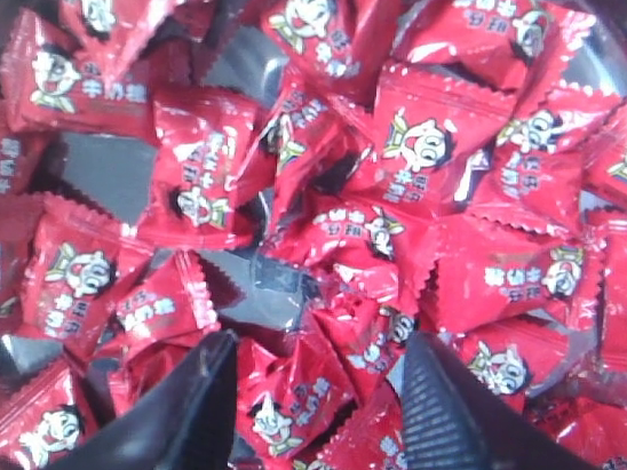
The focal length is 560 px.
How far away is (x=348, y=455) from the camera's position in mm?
156

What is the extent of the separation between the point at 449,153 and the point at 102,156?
0.304 ft

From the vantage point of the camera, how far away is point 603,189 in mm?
135

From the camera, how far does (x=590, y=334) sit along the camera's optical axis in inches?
6.04

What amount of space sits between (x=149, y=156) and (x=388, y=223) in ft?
0.221

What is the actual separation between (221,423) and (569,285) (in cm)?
8.9

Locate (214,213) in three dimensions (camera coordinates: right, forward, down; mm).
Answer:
(-25, 141, -5)

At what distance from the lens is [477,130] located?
132mm

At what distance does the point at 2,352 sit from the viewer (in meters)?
0.164

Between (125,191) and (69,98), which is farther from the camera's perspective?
(125,191)

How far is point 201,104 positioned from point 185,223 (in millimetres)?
31

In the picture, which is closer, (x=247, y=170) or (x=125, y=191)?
(x=247, y=170)

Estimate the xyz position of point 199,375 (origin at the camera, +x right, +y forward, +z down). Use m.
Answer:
(-0.019, 0.095, 0.023)

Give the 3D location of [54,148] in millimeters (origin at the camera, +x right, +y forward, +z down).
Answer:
(-70, 155, -24)

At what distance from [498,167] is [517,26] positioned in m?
0.032

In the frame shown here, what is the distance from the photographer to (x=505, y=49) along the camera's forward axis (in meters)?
0.124

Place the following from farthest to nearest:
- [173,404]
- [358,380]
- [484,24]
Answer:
[358,380]
[484,24]
[173,404]

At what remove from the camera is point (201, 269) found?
158mm

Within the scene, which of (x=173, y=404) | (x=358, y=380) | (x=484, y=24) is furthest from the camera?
(x=358, y=380)

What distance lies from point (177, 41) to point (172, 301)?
0.066 m

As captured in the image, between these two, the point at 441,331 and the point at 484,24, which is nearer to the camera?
the point at 484,24

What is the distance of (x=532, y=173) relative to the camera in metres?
0.129

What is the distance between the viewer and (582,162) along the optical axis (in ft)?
0.449
